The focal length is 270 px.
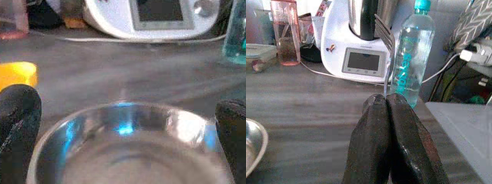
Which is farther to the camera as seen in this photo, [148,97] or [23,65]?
[148,97]

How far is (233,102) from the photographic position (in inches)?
3.80

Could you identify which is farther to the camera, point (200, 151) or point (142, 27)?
point (142, 27)

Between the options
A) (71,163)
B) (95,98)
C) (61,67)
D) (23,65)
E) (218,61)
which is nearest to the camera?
(71,163)

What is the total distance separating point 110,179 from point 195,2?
0.439 meters

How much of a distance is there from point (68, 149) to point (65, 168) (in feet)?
0.054

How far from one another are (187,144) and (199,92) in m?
0.130

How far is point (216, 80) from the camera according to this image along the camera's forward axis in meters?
0.389

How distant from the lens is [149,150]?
9.29 inches

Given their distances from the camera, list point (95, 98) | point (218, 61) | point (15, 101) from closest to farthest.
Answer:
point (15, 101) → point (95, 98) → point (218, 61)

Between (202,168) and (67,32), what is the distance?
42.8cm

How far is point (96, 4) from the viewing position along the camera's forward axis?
0.479 meters

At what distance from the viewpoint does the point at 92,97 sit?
0.322 m

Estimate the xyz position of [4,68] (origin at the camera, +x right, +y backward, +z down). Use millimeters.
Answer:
(-112, -251, -22)

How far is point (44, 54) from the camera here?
442 mm

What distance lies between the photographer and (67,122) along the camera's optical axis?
0.221 m

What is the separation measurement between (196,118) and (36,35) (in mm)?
399

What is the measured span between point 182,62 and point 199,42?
13.5cm

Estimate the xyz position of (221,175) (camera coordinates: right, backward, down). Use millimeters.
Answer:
(74, -207, 64)

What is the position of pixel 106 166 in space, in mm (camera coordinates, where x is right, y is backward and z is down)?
(-13, -219, 61)

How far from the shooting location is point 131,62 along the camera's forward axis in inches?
16.99

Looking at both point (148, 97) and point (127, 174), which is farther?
point (148, 97)

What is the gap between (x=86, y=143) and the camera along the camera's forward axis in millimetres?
230
